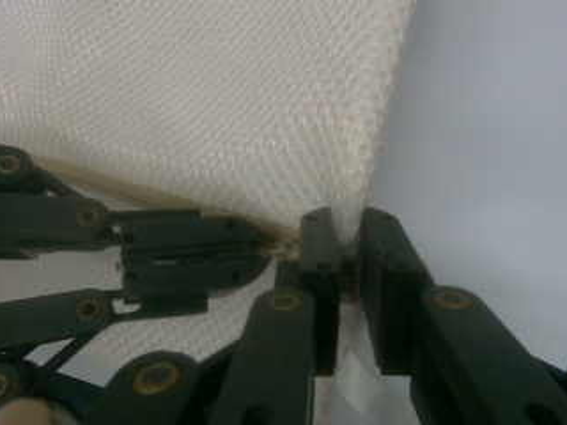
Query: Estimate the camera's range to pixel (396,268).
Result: 2.9 inches
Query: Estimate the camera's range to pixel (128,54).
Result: 7.0 inches
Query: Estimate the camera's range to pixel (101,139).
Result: 7.0 inches
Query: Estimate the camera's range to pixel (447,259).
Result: 6.2 inches
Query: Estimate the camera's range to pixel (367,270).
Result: 3.5 inches
